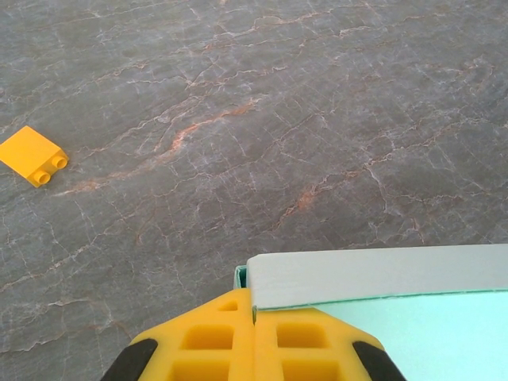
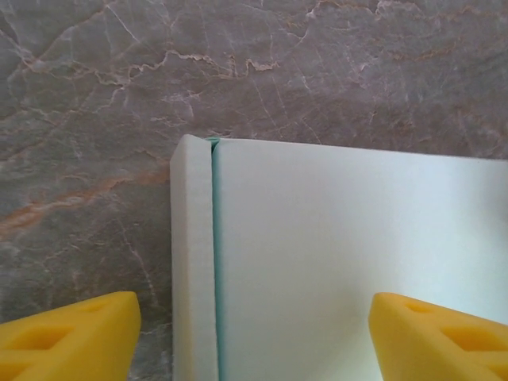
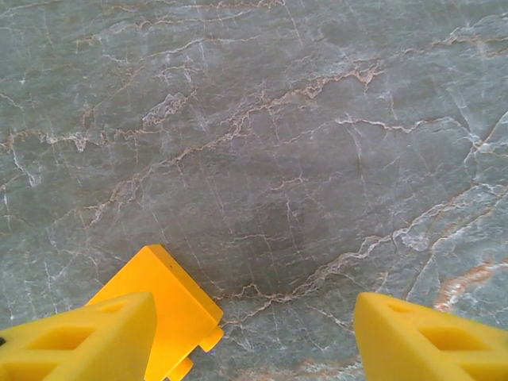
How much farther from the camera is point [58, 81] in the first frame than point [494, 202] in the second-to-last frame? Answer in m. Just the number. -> 0.148
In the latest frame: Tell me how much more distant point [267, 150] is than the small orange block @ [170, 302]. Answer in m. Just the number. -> 0.021
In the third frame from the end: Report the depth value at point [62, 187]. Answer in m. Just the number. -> 0.233
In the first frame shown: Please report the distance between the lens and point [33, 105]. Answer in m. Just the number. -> 0.268
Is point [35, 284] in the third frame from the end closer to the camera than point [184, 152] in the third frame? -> No.
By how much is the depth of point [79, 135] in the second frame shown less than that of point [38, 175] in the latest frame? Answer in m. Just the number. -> 0.028
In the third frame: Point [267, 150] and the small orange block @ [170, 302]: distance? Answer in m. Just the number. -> 0.069
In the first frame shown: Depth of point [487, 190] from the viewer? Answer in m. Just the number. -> 0.250
